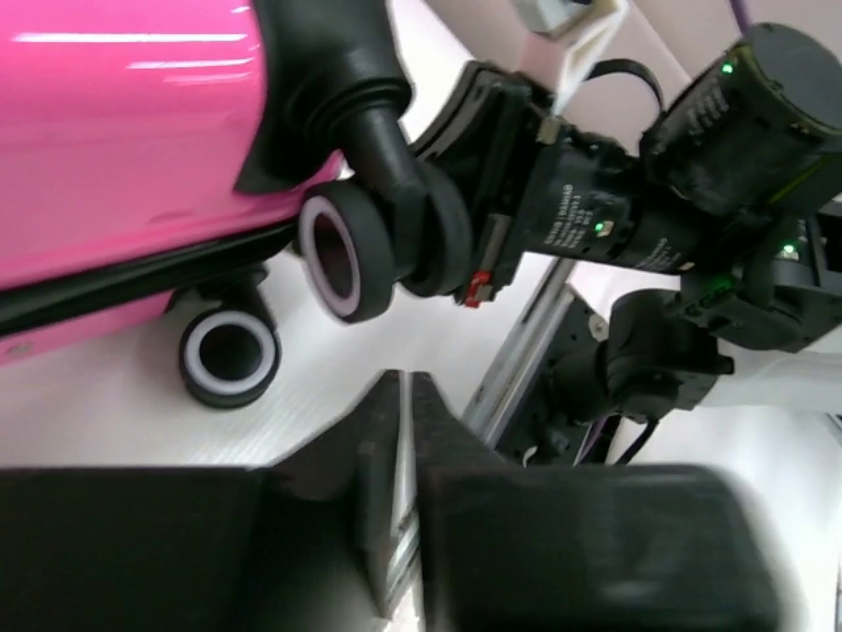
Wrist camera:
**Question:** How far are the tips of the gripper jaws from the black wheel located at x=229, y=354? Reply in plain English.
**Answer:** Close to 19.3 centimetres.

